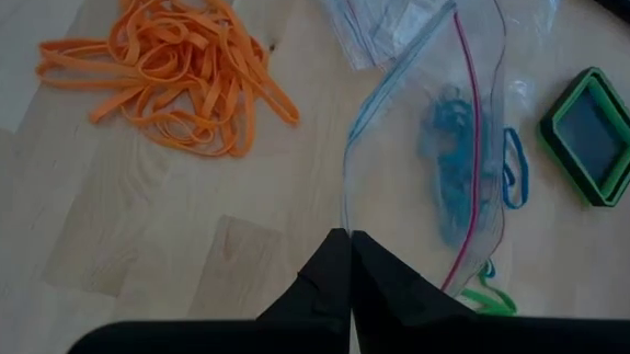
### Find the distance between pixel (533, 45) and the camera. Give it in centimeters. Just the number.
37.3

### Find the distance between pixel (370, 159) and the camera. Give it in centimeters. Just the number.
28.7

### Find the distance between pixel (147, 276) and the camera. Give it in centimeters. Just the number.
21.9

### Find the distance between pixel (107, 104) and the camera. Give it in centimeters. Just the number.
21.9

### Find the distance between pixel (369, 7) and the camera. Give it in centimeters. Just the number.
30.5

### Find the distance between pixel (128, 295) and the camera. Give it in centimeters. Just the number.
21.4

